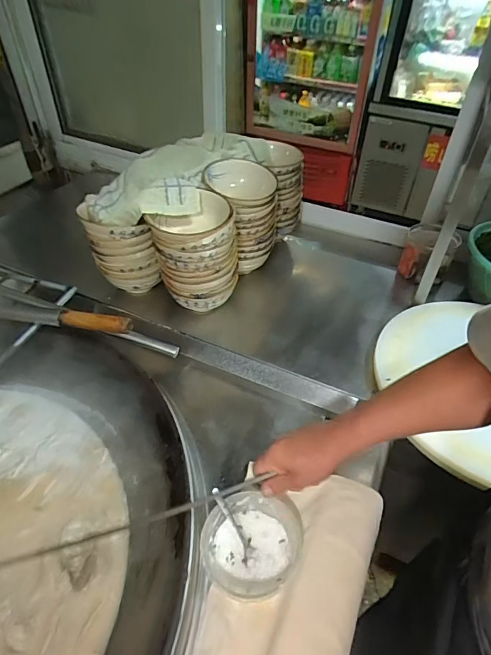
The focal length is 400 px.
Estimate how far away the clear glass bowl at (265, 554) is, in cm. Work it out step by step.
Edges: (253, 489), (253, 599)
Real span ≈ 16.4 cm
Apparent span = 599 − 489 = 110 px
Depth = focal length × real span / apparent span = 400 × 16.4 / 110 = 59.6 cm
